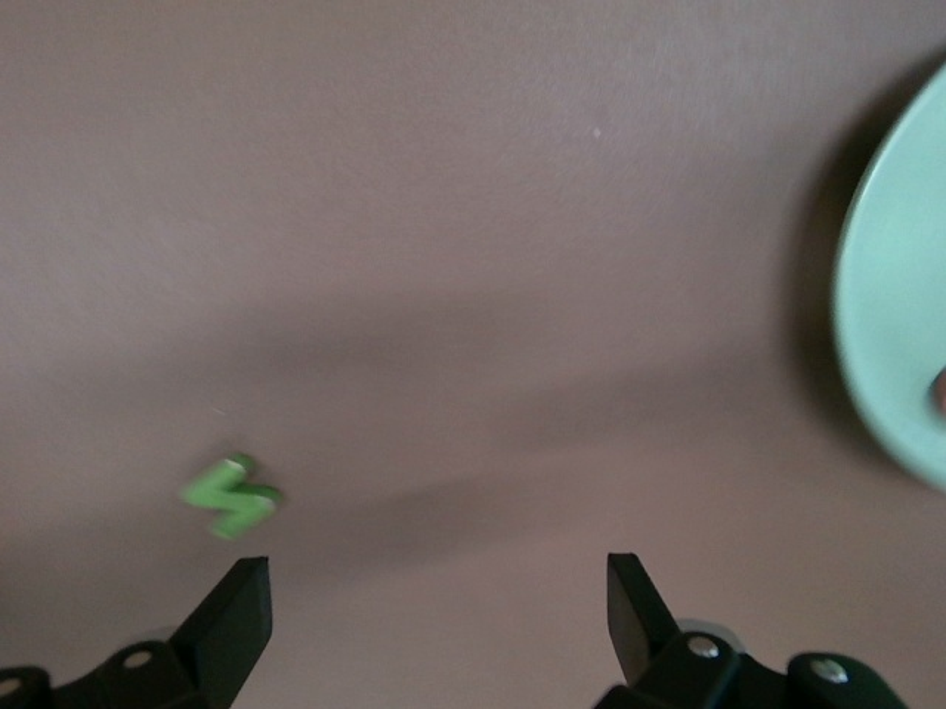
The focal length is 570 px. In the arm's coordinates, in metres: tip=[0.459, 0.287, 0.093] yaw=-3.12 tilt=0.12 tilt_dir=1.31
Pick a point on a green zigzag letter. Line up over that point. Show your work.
Green zigzag letter: at (229, 499)
Spot straight below the gripper: (457, 438)
Error right in the picture: about -0.105 m
Error up in the picture: about -0.026 m
Picture right, in the arm's axes = (cos(yaw), sin(yaw)) = (cos(-3.12), sin(-3.12)) = (-1.000, -0.022)
Picture up, in the arm's axes = (-sin(yaw), cos(yaw)) = (0.022, -1.000)
Move = error right * picture right + error up * picture up = -0.105 * (-1.000, -0.022) + (-0.026) * (0.022, -1.000) = (0.104, 0.028) m
New position = tip + move = (0.459, 0.287) + (0.104, 0.028) = (0.563, 0.315) m
Length of the move = sqrt(0.104^2 + 0.028^2) = 0.108 m
Lined up to begin with (within 0.02 m)? 0.108 >= 0.02, so no
